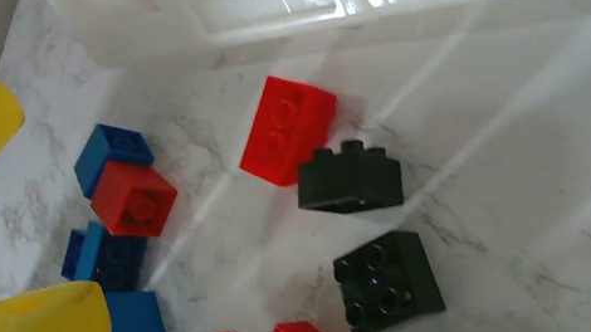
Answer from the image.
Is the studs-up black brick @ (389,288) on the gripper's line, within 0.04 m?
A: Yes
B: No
B
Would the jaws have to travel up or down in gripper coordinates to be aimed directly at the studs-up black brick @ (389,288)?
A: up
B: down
B
